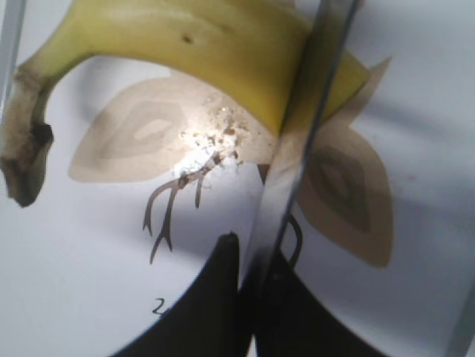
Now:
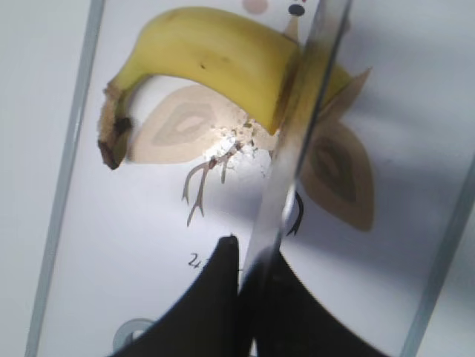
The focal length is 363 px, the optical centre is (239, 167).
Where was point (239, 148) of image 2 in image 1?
[218, 161]
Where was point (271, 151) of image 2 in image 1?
[260, 165]
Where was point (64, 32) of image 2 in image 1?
out of view
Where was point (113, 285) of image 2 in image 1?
[53, 340]
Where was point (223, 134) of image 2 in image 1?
[197, 144]
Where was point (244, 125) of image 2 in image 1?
[225, 131]
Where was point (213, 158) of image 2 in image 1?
[184, 174]
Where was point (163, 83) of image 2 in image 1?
[113, 73]
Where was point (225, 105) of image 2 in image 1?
[200, 105]
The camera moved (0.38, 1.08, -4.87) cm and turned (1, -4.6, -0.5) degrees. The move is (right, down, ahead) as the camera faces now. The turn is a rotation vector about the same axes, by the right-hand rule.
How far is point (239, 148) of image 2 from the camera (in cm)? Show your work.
Same point in image 1: (218, 161)
Lens distortion: small
Without the rotation = (218, 161) rotated by (-1, 4.6, 0.5) degrees = (247, 167)
Shift in y = 167 − 148 = 19 px
Pixels from centre = 167 − 167 = 0 px
Depth = (focal length × move down − pixels from centre × move ahead) / shift = (363 × 1.08 − 0 × (-4.87)) / 19 = (392.04 − 0) / 19 = 392.04 / 19 = 20.6 cm
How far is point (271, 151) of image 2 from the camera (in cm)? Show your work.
Same point in image 1: (260, 165)
Lens distortion: small
Without the rotation = (260, 165) rotated by (-1, 4.6, 0.5) degrees = (289, 172)
Shift in y = 172 − 151 = 21 px
Pixels from centre = 172 − 167 = 5 px
Depth = (focal length × move down − pixels from centre × move ahead) / shift = (363 × 1.08 − 5 × (-4.87)) / 21 = (392.04 − (-24.35)) / 21 = 416.39 / 21 = 19.8 cm
